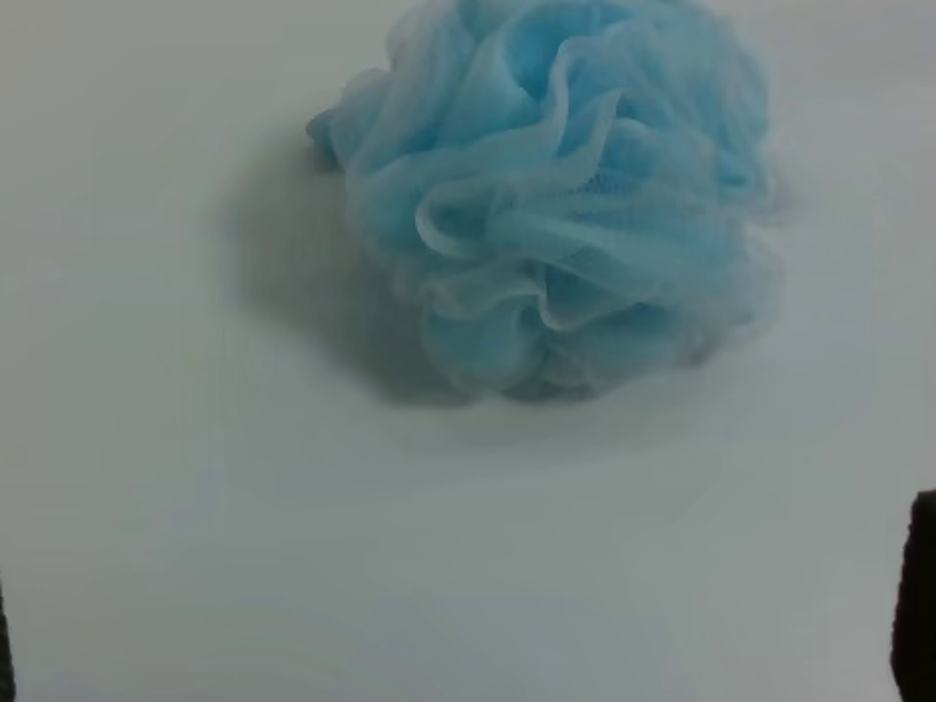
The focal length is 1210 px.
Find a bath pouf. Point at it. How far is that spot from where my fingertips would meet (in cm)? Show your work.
Where the fingertips would meet: at (452, 594), depth ≈ 12.0 cm
Bath pouf: at (559, 172), depth ≈ 34.2 cm
Ahead = object depth − fingertip depth = 34.2 − 12.0 = 22.2 cm
Right of the fingertips ≈ 3.7 cm
Down from the fingertips ≈ -6.8 cm
Straight-line distance = √(ahead² + right² + down²) = √(22.2² + 3.7² + (-6.8)²) = 23.5 cm
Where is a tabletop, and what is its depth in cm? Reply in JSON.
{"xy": [34, 231], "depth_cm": 45.2}
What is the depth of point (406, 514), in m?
0.388
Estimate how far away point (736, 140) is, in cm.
35.6
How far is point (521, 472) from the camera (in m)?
0.394
